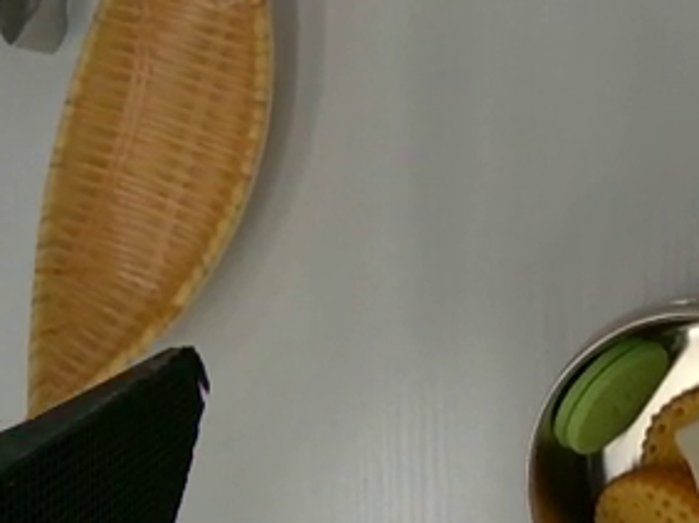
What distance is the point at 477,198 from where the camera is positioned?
0.37 metres

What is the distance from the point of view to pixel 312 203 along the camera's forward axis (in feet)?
1.36

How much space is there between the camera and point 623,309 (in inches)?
13.37

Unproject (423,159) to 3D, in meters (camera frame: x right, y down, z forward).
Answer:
(0.030, -0.041, 0.385)

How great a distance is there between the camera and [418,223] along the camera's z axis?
386 mm

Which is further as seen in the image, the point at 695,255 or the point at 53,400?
the point at 53,400

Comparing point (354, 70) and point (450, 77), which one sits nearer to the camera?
point (450, 77)

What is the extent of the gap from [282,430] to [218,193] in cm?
10.3

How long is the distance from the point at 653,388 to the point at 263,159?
0.649 feet

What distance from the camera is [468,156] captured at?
37.5 centimetres

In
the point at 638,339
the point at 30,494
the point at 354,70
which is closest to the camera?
the point at 30,494

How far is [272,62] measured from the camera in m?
0.42

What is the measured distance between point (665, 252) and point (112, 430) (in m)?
0.25

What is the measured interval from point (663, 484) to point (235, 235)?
218mm

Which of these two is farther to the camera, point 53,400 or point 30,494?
point 53,400

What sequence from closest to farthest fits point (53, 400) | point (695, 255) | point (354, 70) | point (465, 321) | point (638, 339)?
point (638, 339) → point (695, 255) → point (465, 321) → point (354, 70) → point (53, 400)

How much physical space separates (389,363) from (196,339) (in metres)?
0.10

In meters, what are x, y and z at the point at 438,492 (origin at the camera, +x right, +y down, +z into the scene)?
(0.035, 0.090, 0.379)

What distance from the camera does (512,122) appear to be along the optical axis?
364 mm

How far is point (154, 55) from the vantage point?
441 mm

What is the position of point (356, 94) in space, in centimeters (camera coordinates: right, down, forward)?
(0.4, -6.9, 40.3)

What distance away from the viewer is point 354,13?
40.4 cm

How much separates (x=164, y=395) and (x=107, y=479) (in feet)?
0.07
